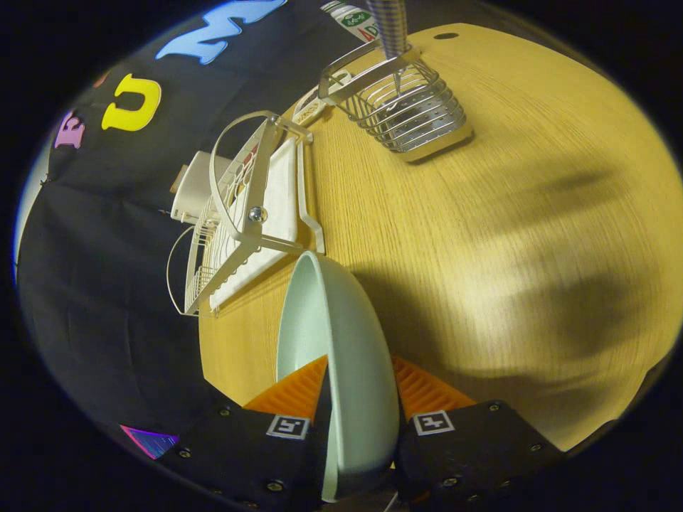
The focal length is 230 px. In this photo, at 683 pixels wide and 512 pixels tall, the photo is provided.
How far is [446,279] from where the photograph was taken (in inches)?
5.13

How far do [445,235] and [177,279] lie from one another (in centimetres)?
104.7

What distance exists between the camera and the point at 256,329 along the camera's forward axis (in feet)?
0.998

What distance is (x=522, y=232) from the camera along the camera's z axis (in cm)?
10.0

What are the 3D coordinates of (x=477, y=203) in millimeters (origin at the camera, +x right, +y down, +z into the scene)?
(84, -38, 124)

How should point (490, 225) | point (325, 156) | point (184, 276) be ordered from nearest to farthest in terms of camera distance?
point (490, 225)
point (325, 156)
point (184, 276)

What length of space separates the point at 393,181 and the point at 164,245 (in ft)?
3.413

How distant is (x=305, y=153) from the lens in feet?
1.038

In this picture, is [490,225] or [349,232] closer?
[490,225]

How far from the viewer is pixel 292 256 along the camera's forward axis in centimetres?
26.4

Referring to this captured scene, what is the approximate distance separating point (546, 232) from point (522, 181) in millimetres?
40

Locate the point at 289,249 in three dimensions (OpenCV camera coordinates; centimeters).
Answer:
(-4.6, -0.6, 20.6)

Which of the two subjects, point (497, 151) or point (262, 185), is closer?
point (497, 151)

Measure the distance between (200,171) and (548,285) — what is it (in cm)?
67.5

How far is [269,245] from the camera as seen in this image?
190 millimetres

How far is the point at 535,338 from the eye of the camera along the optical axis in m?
0.081

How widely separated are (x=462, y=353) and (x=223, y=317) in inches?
18.83

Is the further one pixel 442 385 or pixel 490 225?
pixel 490 225

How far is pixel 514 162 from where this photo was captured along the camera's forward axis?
107 millimetres

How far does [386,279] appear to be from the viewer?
16.4 cm

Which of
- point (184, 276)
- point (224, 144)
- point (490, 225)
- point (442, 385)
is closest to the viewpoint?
point (442, 385)

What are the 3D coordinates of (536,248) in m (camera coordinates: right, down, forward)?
(0.103, -0.006, 0.092)

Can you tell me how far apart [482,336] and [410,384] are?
0.051m
